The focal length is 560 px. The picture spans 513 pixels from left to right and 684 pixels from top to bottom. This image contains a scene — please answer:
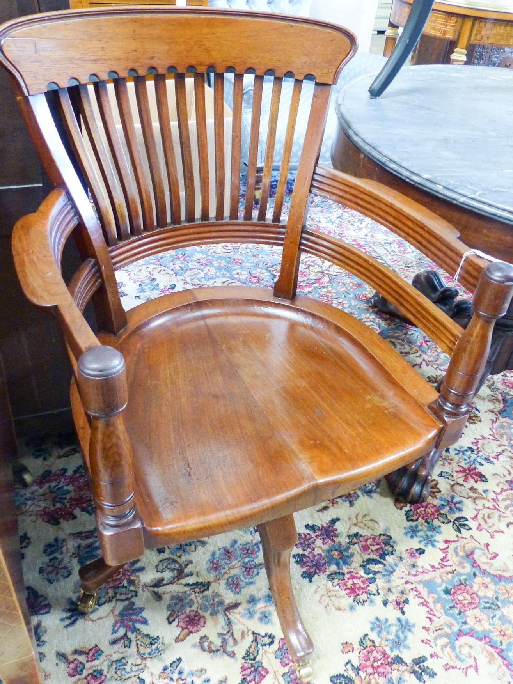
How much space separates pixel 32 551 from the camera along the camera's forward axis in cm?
110

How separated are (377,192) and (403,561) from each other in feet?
2.45

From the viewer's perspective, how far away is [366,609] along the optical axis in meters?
1.05

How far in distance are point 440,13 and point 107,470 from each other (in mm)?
2505

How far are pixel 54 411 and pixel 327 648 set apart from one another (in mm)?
752

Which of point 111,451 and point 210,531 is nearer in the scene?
point 111,451

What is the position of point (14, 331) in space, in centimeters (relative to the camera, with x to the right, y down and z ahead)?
(-48, -2, 111)

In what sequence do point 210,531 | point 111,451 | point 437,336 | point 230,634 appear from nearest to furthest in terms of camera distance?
point 111,451 < point 210,531 < point 437,336 < point 230,634

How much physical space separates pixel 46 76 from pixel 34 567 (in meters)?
0.86

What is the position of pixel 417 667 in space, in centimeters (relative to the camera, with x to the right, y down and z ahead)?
(28, 57, 97)

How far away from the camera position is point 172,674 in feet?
3.08

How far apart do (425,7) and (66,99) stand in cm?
72

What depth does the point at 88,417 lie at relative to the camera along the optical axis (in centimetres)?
70

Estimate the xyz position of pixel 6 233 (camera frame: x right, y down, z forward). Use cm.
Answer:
(-44, -19, 99)

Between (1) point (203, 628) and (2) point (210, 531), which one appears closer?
(2) point (210, 531)

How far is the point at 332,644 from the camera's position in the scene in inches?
39.3

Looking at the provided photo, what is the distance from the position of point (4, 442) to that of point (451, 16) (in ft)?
7.81

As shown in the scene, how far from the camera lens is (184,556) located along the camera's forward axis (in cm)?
112

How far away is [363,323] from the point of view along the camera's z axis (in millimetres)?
975

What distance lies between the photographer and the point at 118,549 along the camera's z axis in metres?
0.62

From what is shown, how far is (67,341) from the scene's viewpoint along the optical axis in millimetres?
611

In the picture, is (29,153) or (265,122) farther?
(265,122)

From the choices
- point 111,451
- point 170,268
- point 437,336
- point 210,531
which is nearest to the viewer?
point 111,451
